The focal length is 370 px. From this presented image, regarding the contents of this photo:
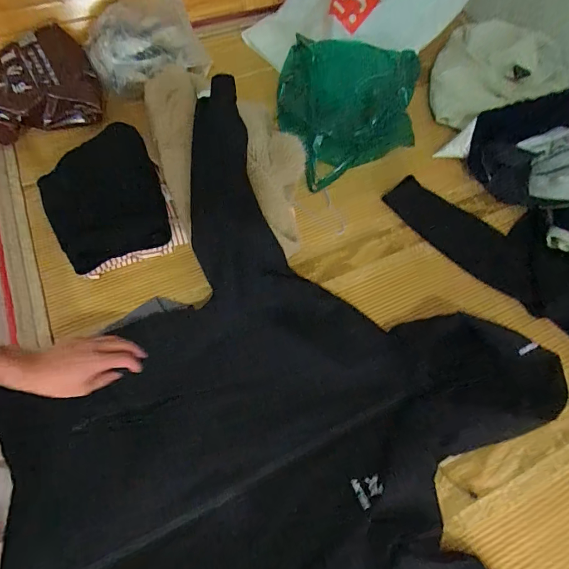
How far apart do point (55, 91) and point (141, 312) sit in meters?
0.580

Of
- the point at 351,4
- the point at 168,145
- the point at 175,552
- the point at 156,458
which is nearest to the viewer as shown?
the point at 175,552

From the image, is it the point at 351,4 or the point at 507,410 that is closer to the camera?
the point at 507,410

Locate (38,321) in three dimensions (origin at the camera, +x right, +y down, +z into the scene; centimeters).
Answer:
(-46.7, 7.0, 69.5)

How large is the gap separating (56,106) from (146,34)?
31.7 centimetres

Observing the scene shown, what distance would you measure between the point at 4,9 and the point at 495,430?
1.398 m

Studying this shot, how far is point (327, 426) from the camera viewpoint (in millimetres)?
612

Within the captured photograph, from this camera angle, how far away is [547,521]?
581 mm

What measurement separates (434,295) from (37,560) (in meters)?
0.793

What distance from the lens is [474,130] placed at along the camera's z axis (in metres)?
0.851

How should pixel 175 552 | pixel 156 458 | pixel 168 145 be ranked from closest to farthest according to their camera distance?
pixel 175 552 → pixel 156 458 → pixel 168 145

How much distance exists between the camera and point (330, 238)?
80.2cm

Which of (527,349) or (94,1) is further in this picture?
(94,1)

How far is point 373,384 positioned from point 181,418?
1.084ft

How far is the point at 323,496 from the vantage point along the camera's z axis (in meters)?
0.550

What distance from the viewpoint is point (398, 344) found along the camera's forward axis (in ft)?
2.160

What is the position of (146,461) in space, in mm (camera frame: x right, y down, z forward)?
(-220, 283, 585)

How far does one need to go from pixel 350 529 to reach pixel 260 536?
0.131m

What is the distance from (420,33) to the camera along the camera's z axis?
1.087 metres

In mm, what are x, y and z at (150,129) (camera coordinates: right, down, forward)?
(-297, -343, 812)

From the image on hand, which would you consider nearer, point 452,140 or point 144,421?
point 144,421

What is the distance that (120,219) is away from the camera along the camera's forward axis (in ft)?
2.613

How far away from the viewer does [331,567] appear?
510 millimetres
